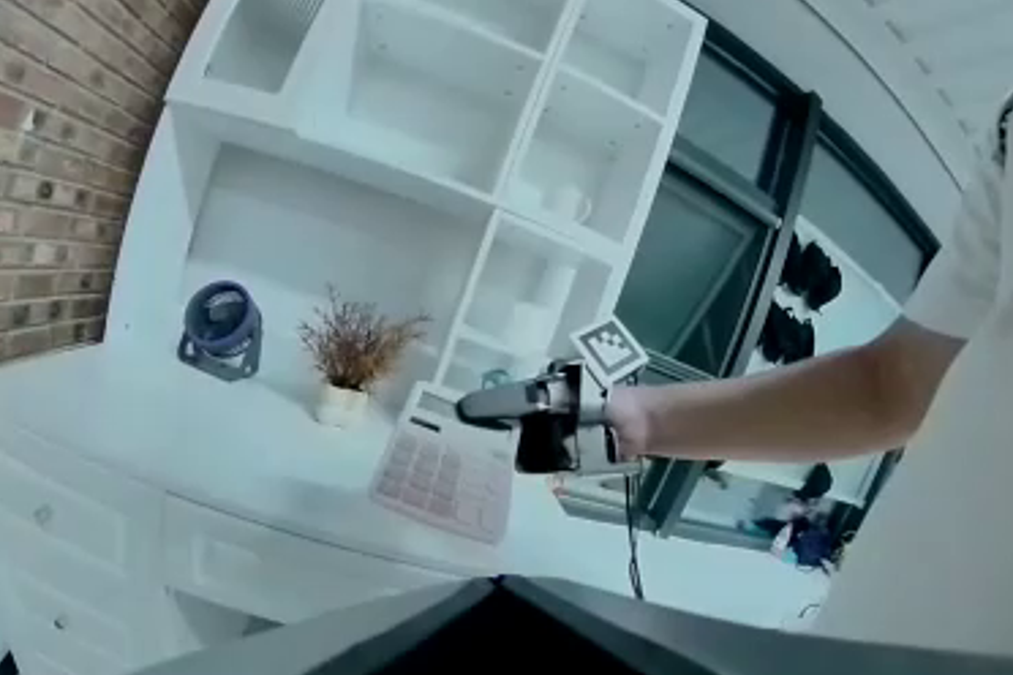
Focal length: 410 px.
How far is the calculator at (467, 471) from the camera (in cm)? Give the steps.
Real size ≈ 11.6 cm
Edge pixels: (393, 439), (510, 490)
Apparent size = sqrt((510 - 393)^2 + (490 - 439)^2) = 128 px
Depth = focal length * real size / apparent size = 410 * 11.6 / 128 = 37.2 cm
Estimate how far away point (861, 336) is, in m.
1.801
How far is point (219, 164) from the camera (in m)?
0.875
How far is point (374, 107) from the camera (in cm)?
87.7
